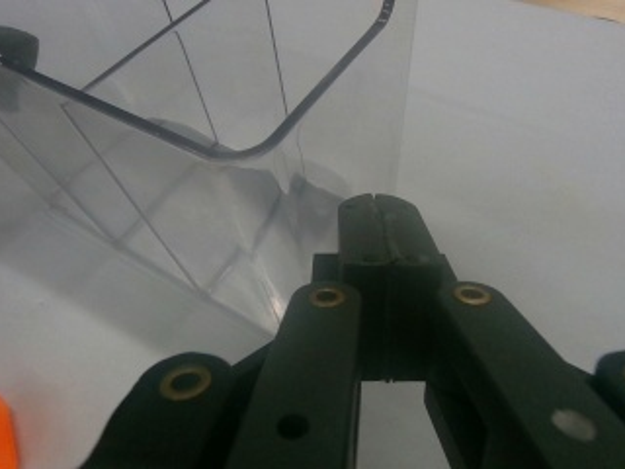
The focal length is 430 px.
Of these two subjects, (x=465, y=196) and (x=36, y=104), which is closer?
(x=36, y=104)

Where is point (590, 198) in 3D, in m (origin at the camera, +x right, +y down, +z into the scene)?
(0.106, -0.014, 0.154)

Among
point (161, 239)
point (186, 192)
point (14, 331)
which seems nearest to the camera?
point (186, 192)

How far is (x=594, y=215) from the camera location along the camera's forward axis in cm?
14.9

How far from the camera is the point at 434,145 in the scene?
176mm

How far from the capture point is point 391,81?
90 millimetres

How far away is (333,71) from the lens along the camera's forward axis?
0.217ft

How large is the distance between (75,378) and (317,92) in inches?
4.75

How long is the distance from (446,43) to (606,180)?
0.352ft

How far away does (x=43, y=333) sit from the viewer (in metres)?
0.14

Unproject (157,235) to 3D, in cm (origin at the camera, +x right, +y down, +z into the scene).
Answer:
(-4.0, 0.0, 11.4)

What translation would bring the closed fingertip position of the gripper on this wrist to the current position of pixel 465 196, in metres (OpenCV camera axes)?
(0.042, -0.021, 0.048)

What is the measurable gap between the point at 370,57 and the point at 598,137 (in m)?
0.15

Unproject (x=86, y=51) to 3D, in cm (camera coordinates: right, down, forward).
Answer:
(-8.1, -6.6, 15.8)

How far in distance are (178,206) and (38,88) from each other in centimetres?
3.0

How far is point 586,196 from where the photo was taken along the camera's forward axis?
0.15m

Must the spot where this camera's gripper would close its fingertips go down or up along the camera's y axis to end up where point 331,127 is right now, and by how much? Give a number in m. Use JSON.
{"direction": "up", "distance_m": 0.025}

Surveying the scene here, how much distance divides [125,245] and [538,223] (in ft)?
0.48

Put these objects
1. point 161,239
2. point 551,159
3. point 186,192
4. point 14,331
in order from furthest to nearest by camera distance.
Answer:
point 551,159
point 14,331
point 161,239
point 186,192

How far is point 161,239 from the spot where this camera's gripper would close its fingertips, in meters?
0.06

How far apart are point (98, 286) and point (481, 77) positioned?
18.7cm

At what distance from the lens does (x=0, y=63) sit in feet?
0.25

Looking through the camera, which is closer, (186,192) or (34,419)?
(186,192)

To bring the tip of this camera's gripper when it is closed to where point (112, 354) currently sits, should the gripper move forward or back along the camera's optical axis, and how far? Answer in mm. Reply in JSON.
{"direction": "forward", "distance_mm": 26}

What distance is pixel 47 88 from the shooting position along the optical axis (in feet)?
0.24

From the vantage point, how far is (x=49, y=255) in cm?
16.2

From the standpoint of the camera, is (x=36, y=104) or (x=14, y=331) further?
(x=14, y=331)
